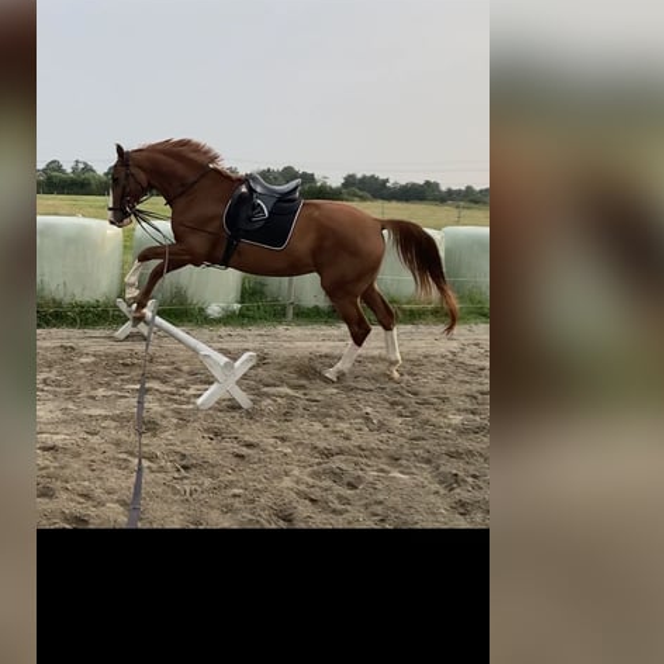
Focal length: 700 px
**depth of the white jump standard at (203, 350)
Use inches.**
196.0in

